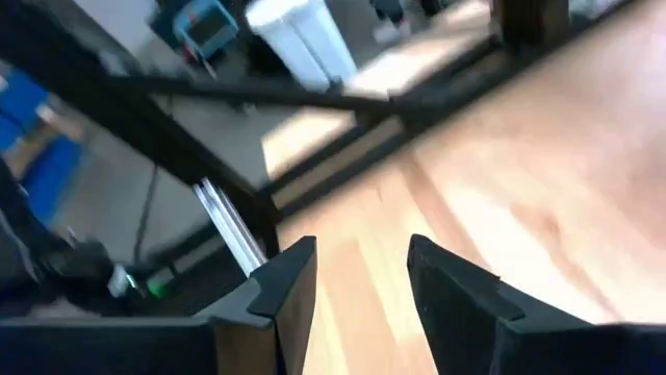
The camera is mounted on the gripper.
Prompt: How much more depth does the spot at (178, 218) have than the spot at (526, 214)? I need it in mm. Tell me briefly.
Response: 1739 mm, approximately.

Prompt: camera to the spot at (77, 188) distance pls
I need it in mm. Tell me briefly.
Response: Roughly 3221 mm.

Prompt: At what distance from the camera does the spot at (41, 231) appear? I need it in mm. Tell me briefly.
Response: 369 mm from the camera.

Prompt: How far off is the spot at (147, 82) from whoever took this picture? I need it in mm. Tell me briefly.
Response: Roughly 256 mm from the viewpoint.

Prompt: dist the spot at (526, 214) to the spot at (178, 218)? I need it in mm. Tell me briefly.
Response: Somewhere around 2053 mm.

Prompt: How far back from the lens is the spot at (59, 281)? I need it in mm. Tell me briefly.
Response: 372 mm, roughly.

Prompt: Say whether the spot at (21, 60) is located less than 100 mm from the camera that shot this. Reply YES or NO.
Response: NO.

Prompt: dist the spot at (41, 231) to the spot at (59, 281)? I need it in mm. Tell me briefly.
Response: Just about 59 mm.

